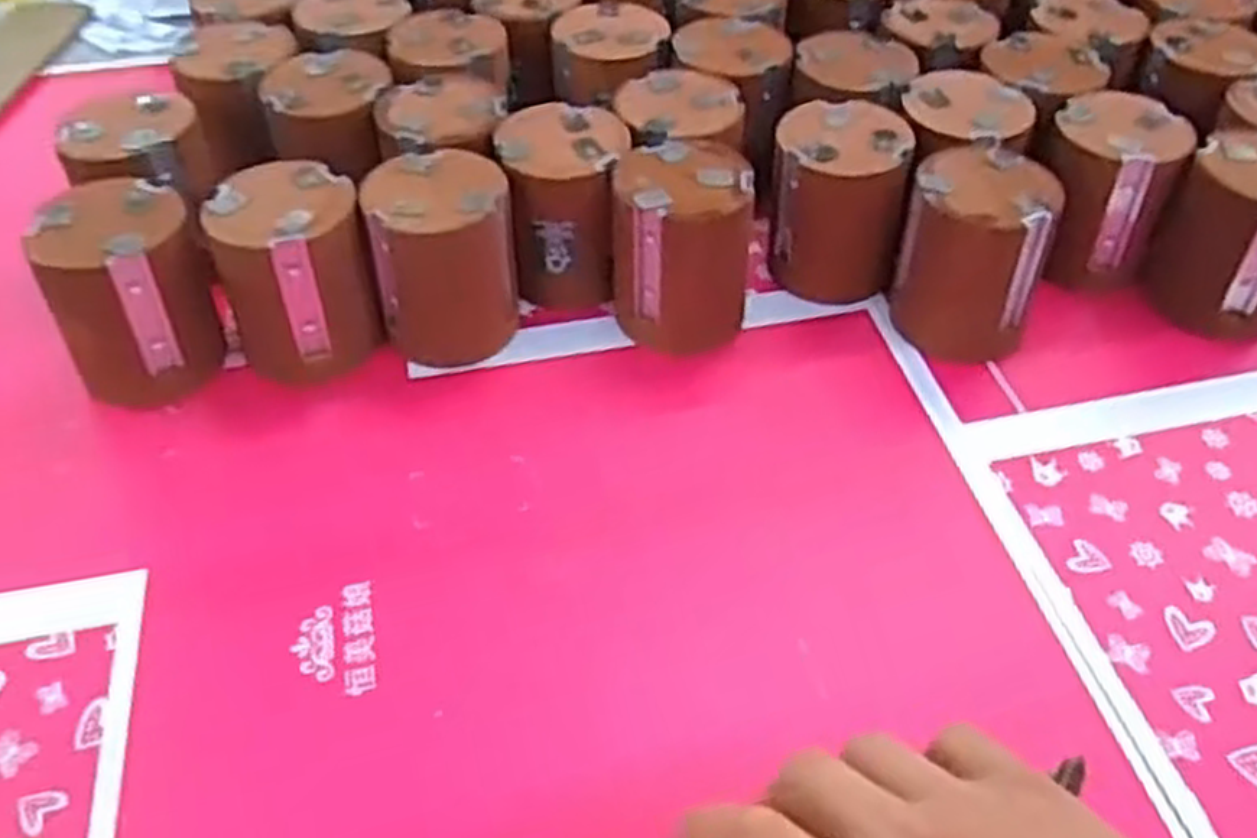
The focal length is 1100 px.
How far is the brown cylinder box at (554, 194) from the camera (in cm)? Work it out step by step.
Endpoints: (559, 102), (560, 311)
Physical span ≈ 12.5 cm
Apparent span = √((560 − 559)² + (311 − 102)²) = 209 px
Depth = focal length × physical span / apparent span = 1100 × 12.5 / 209 = 65.8 cm
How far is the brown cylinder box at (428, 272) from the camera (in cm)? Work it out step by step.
Endpoints: (438, 149), (438, 368)
Physical span ≈ 12.6 cm
Apparent span = 368 − 149 = 219 px
Depth = focal length × physical span / apparent span = 1100 × 12.6 / 219 = 63.3 cm
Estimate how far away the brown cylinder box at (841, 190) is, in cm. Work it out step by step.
Endpoints: (840, 101), (840, 305)
Physical span ≈ 12.5 cm
Apparent span = 305 − 101 = 204 px
Depth = focal length × physical span / apparent span = 1100 × 12.5 / 204 = 67.4 cm
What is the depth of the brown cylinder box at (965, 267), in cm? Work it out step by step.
Endpoints: (999, 147), (950, 363)
Physical span ≈ 12.9 cm
Apparent span = √((999 − 950)² + (363 − 147)²) = 221 px
Depth = focal length × physical span / apparent span = 1100 × 12.9 / 221 = 64.2 cm
